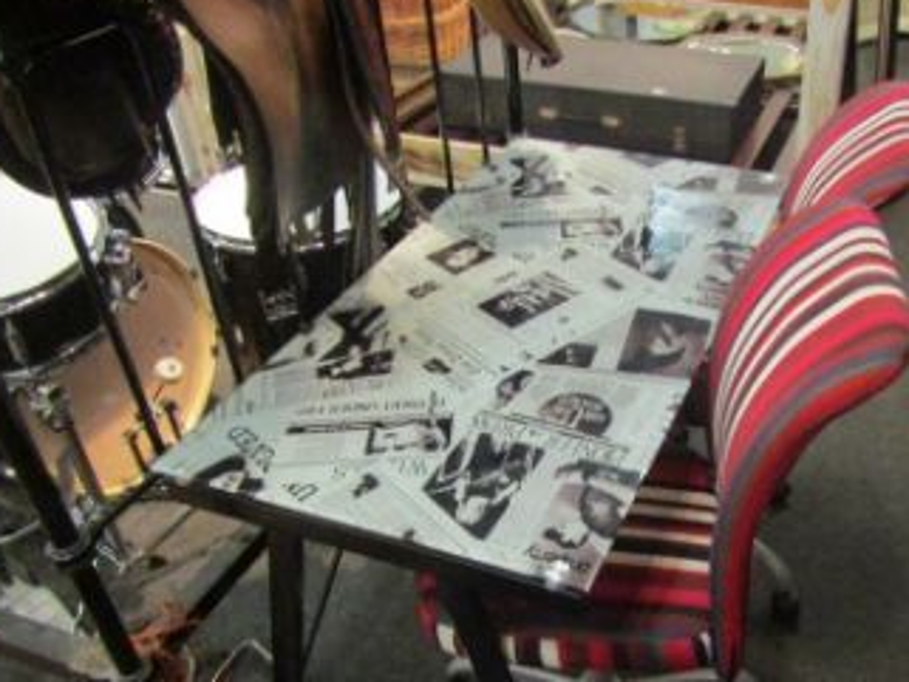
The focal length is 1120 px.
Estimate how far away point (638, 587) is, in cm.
158.1
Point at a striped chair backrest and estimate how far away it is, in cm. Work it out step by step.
Pixel: (794, 372)
Endpoints: (720, 666), (850, 202)
Size in the image = sqrt((850 - 720)^2 + (666 - 202)^2) = 482 px
Actual size: about 57.4 cm
Distance from the camera = focal length * actual size / size in the image = 1120 * 57.4 / 482 = 133.4 cm
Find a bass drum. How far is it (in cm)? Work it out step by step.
Pixel: (159, 366)
Endpoints: (69, 490), (193, 275)
Size in the image = sqrt((193 - 69)^2 + (490 - 275)^2) = 248 px
Actual size: about 48.6 cm
Distance from the camera = focal length * actual size / size in the image = 1120 * 48.6 / 248 = 219.5 cm
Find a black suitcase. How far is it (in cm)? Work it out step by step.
Pixel: (618, 97)
Endpoints: (446, 89), (760, 106)
Size in the image = sqrt((760 - 446)^2 + (106 - 89)^2) = 314 px
Actual size: about 75.9 cm
Distance from the camera = focal length * actual size / size in the image = 1120 * 75.9 / 314 = 270.7 cm
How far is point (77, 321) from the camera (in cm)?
183.7
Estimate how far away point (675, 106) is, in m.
2.617
